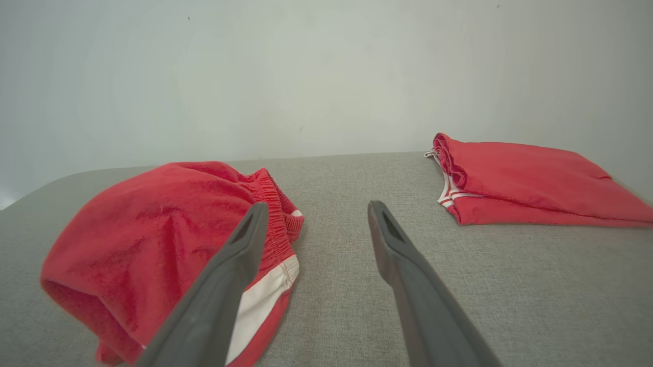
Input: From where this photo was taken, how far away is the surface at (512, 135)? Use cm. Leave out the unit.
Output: 53.9
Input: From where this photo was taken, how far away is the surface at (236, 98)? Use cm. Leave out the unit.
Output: 55.9
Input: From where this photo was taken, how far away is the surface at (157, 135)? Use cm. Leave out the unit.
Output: 62.9
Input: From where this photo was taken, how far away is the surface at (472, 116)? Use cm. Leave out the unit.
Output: 52.6
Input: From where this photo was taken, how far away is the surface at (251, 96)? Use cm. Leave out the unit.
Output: 55.4
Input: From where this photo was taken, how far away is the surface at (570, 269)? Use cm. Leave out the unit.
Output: 21.1
